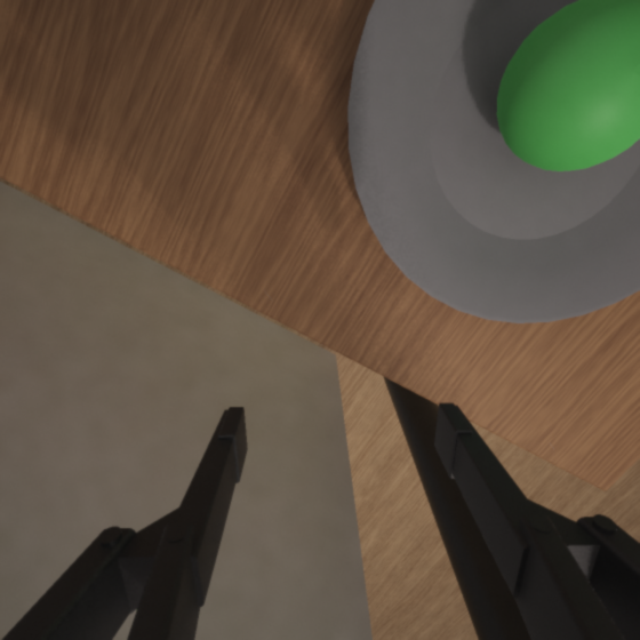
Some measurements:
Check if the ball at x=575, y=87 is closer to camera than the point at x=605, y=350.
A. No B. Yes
B
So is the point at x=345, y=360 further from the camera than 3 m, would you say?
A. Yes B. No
B
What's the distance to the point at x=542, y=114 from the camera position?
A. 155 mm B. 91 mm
A
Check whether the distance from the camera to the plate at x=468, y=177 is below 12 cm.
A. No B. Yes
A
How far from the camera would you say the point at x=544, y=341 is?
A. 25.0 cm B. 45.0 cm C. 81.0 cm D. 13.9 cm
A
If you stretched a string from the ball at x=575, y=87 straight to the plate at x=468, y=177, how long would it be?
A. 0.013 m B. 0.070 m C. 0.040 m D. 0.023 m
B
